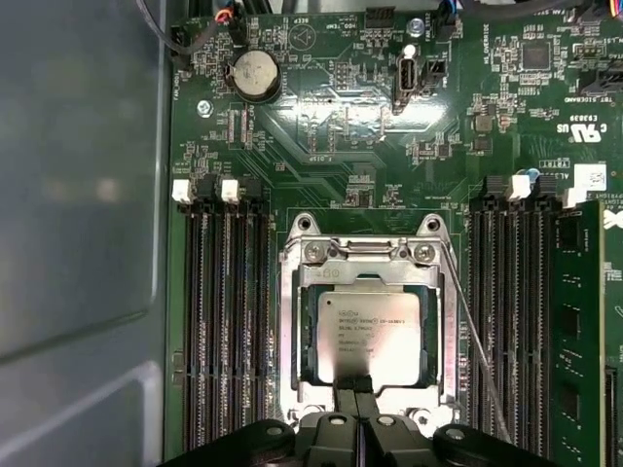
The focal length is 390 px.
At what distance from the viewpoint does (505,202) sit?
0.155m

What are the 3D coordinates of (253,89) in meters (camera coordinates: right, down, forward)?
(-0.024, -0.066, 0.168)

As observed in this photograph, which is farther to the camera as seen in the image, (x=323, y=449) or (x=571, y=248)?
(x=571, y=248)

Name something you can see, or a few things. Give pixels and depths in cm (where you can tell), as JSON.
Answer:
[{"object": "shiny square cover", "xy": [292, 330], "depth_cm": 16.8}, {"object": "smooth grey case wall", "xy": [78, 195], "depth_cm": 11.8}, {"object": "dull grey chip", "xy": [367, 337], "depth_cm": 16.0}, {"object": "thin wire lever", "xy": [474, 334]}]

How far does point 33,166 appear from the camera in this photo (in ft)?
0.330

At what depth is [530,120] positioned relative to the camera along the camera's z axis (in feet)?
0.542

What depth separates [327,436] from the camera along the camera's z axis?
0.102 meters

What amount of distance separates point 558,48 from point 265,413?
20.4 cm

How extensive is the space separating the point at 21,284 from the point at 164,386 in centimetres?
9.4

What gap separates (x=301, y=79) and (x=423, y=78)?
0.054 meters

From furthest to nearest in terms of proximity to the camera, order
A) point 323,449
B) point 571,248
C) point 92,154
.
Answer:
point 571,248, point 92,154, point 323,449

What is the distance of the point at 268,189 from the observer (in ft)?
0.565

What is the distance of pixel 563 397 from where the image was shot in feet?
0.492

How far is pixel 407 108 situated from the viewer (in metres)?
0.169

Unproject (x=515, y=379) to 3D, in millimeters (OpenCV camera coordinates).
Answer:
(86, 58, 160)

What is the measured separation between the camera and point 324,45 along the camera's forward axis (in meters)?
0.172

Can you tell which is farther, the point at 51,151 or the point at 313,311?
the point at 313,311

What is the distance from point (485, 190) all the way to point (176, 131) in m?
0.135
